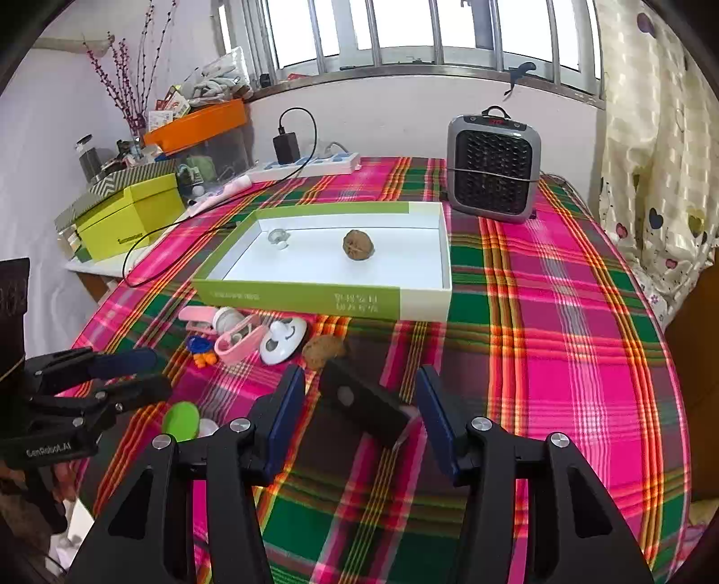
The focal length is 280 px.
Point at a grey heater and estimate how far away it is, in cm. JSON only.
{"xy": [494, 166], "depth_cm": 26.3}
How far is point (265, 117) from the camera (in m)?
0.593
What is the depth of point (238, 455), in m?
0.064
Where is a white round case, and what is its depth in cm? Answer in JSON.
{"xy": [283, 335], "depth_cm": 19.4}
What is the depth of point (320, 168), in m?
0.491
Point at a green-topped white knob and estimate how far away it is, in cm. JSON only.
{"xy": [181, 420], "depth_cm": 14.0}
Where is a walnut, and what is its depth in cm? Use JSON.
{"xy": [358, 244], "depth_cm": 26.4}
